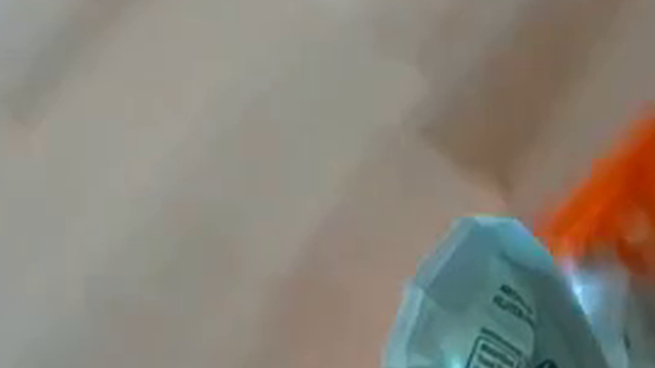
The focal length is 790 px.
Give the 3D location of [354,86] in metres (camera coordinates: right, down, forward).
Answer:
(0.010, -0.031, 0.265)

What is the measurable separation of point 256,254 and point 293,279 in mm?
13

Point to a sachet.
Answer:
[473, 310]

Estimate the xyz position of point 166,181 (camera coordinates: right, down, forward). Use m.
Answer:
(-0.048, 0.000, 0.252)

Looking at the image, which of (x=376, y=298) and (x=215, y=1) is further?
(x=215, y=1)

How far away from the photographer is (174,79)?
26.4cm

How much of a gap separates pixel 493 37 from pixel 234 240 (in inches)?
4.36

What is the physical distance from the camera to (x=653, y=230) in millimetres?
227

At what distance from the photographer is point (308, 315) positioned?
237 mm

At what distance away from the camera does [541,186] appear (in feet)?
0.830

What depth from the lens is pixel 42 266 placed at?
24.2 centimetres

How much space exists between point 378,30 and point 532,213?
3.14 inches

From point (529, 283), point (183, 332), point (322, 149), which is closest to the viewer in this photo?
point (529, 283)

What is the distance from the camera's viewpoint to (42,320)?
0.775 ft

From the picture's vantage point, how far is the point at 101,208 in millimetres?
249

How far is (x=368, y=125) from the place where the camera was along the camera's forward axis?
0.260 meters

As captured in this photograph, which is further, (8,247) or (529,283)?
(8,247)

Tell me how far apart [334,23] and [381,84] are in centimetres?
2.6
